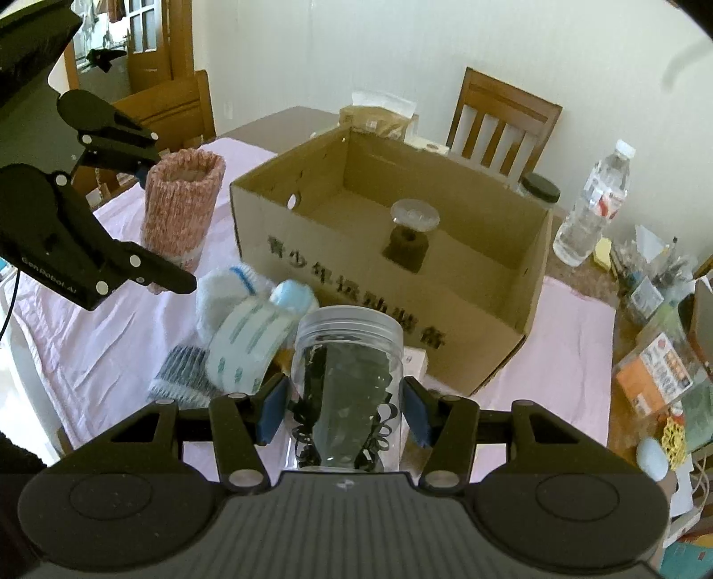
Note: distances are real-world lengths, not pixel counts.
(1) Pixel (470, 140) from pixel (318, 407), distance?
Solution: Somewhere around 131.7 centimetres.
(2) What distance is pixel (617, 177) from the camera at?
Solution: The camera is 32.2 centimetres from pixel (617, 177).
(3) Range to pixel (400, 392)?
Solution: Roughly 12.9 centimetres.
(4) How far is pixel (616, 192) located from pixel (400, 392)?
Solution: About 46.2 centimetres apart.
